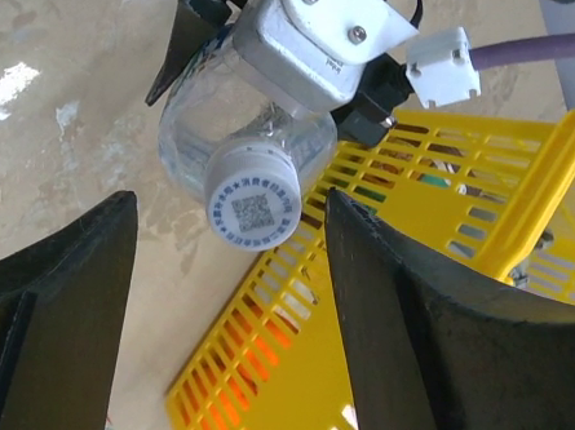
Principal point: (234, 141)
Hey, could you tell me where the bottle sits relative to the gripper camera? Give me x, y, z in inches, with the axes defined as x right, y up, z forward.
0.0, -0.1, 6.5
